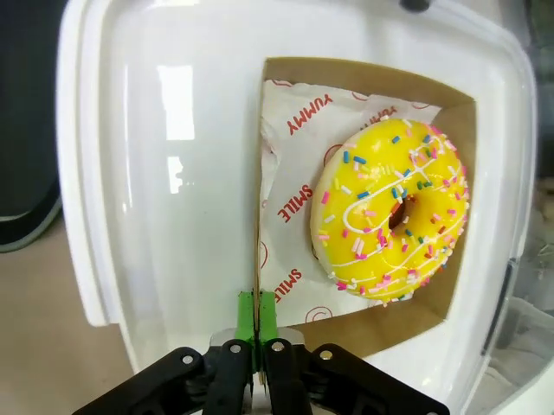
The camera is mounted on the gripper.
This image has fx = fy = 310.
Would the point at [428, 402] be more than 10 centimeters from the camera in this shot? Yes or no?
No.
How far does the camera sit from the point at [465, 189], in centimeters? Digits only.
13.3
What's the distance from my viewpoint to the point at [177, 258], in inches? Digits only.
5.8
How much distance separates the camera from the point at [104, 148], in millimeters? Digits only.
118
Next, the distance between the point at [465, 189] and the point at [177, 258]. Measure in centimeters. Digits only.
14.5
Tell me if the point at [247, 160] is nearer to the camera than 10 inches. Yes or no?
Yes.
